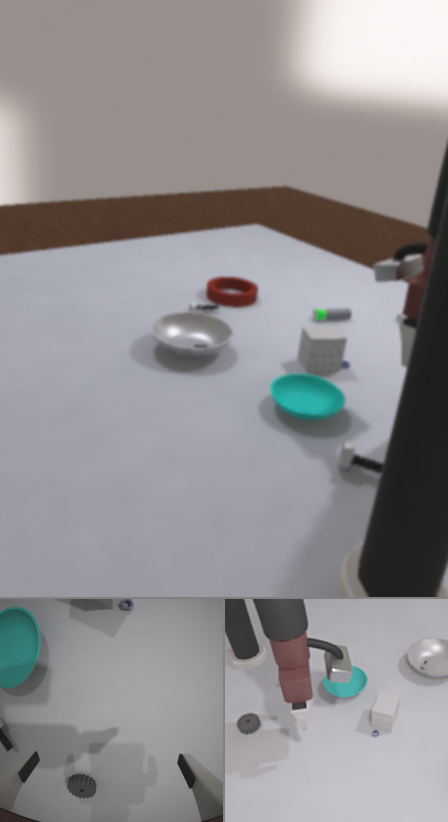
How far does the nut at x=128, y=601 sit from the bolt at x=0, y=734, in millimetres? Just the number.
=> 244
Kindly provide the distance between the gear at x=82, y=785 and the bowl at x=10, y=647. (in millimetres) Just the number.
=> 222
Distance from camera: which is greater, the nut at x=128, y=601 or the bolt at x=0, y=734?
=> bolt
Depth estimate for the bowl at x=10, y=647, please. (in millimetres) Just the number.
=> 149
